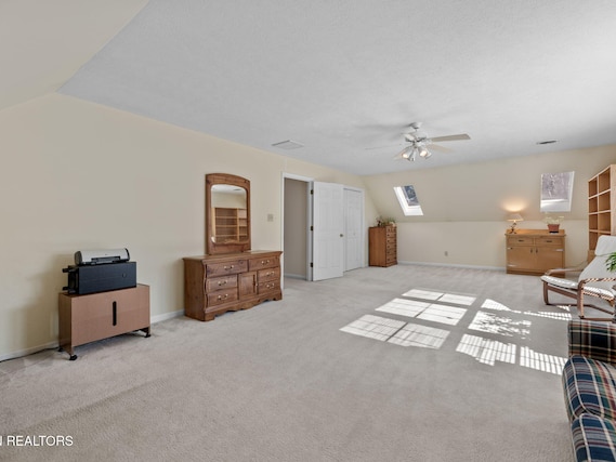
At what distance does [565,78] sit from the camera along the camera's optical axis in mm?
2600

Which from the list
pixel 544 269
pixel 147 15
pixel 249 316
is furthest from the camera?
pixel 544 269

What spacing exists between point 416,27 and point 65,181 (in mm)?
3508

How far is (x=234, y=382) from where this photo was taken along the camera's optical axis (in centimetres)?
226

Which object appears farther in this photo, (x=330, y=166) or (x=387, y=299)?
(x=330, y=166)

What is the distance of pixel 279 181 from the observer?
219 inches

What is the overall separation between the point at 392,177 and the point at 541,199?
3345 mm

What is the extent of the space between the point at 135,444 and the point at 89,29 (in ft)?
8.18

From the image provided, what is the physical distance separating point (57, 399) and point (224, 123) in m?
3.19

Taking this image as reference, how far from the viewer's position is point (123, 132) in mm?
3541

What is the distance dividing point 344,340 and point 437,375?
986mm

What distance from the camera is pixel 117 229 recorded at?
3482 mm

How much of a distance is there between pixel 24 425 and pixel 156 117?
3.16 m

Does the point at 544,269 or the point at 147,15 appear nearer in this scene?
the point at 147,15

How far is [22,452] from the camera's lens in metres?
1.63

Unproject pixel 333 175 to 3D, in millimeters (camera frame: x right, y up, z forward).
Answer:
(630, 1311, 6993)

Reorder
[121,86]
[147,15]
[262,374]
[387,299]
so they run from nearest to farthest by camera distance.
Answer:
[147,15], [262,374], [121,86], [387,299]

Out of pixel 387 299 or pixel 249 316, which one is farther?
pixel 387 299

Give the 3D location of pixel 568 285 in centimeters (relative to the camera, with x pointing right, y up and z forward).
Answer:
(338, -70, 367)

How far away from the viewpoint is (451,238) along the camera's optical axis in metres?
7.88

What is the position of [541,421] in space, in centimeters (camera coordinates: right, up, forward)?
(139, -113, 169)

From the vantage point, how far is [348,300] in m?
4.61

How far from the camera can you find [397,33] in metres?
2.03
